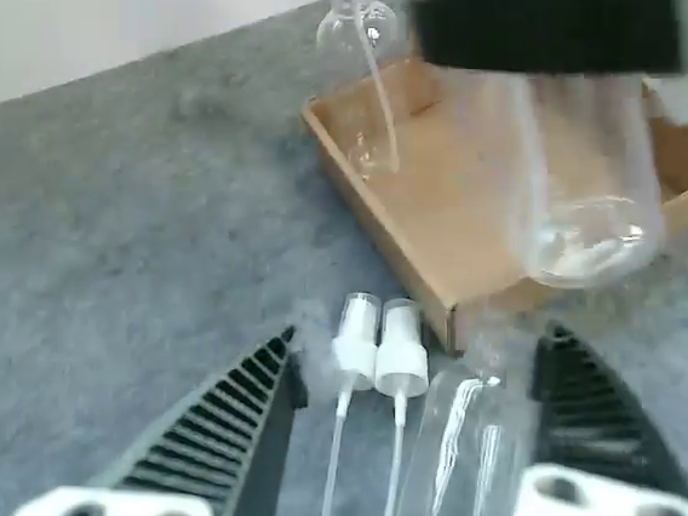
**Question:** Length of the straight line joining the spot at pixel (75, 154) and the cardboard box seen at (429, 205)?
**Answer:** 9.7 in.

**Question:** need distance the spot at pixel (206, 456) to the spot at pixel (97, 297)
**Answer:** 9.6 in.

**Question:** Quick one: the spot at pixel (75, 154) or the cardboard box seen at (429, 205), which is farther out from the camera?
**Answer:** The spot at pixel (75, 154).

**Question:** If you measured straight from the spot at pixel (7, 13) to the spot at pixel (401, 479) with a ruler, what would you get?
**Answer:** 15.9 in.

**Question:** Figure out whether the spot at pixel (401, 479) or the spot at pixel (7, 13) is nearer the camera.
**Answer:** The spot at pixel (401, 479).

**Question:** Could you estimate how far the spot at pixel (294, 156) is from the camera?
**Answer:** 13.5 in.

